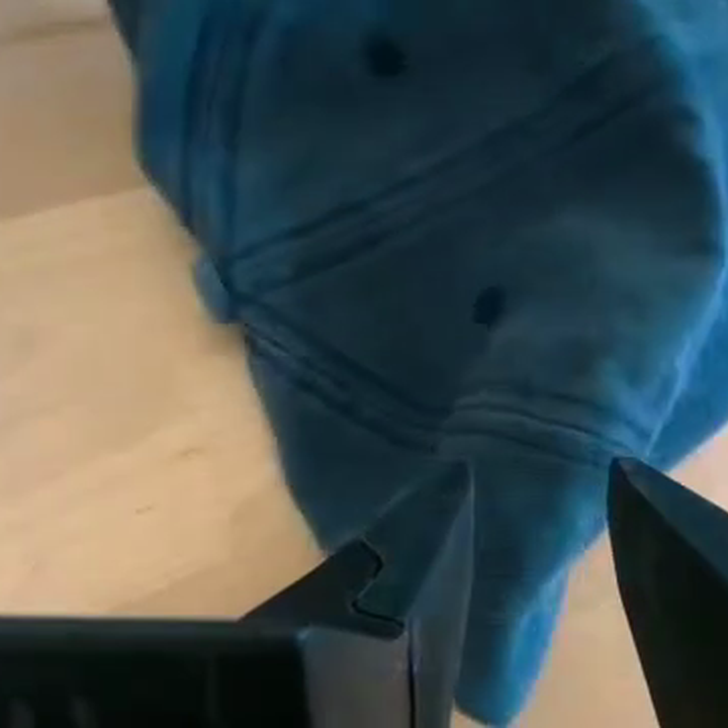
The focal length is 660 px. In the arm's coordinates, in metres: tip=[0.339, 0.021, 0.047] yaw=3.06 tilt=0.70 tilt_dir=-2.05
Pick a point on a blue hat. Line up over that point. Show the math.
Blue hat: pixel (520, 199)
Going straight down, the gripper lands at: (490, 494)
Gap right in the image ~ 0.012 m
Gap up in the image ~ 0.070 m
Image right, in the arm's axes = (cos(yaw), sin(yaw)) = (cos(3.06), sin(3.06)) = (-0.997, 0.082)
Image up, in the arm's axes = (-sin(yaw), cos(yaw)) = (-0.082, -0.997)
Move = gap right * image right + gap up * image up = 0.012 * (-0.997, 0.082) + 0.070 * (-0.082, -0.997) = (-0.018, -0.069) m
Goal = tip + move = (0.339, 0.021) + (-0.018, -0.069) = (0.321, -0.048) m
Distance to move = sqrt((-0.018)**2 + (-0.069)**2) = 0.071 m
Lined up to begin with (within 0.02 m)? 0.071 >= 0.02, so no
